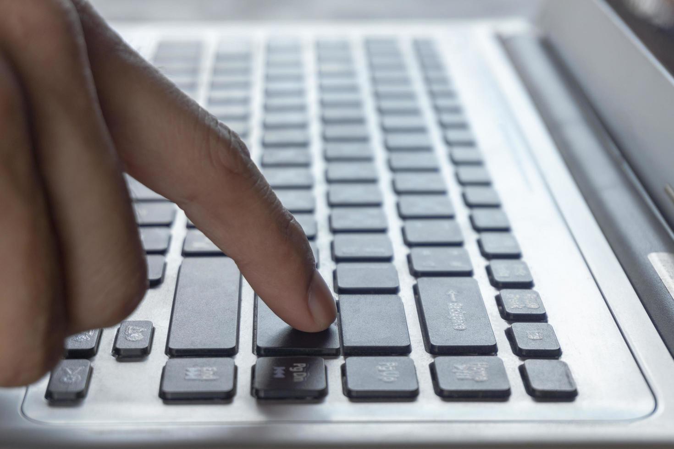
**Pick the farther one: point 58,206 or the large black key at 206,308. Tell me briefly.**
The large black key at 206,308, by depth.

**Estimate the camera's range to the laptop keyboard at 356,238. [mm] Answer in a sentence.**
The depth is 256 millimetres.

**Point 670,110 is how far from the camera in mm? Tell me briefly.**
Somewhere near 260 millimetres.

